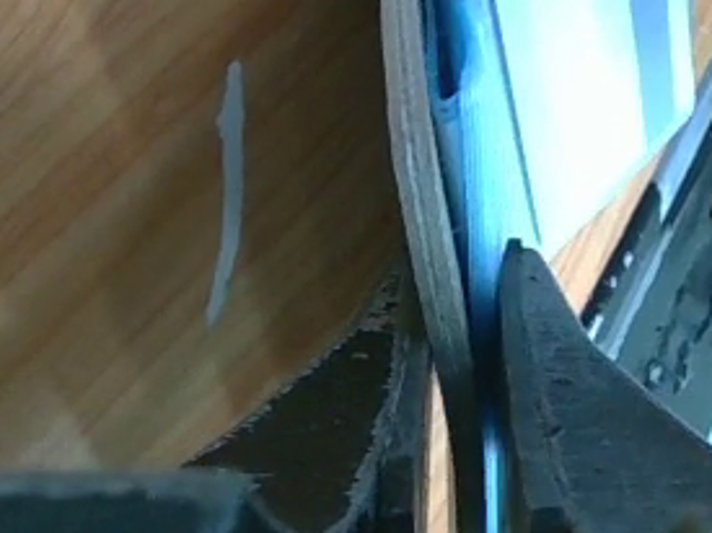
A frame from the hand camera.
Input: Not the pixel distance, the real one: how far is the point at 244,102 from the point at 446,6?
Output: The vector from the point at 244,102 to the point at 446,6 has a length of 30 millimetres.
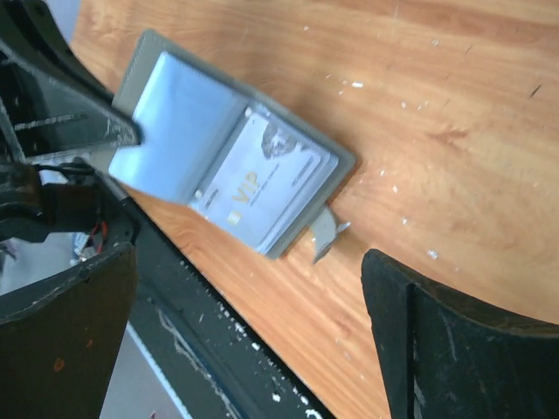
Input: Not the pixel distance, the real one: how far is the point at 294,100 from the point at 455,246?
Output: The vector from the point at 294,100 to the point at 455,246 has a length of 160 millimetres.
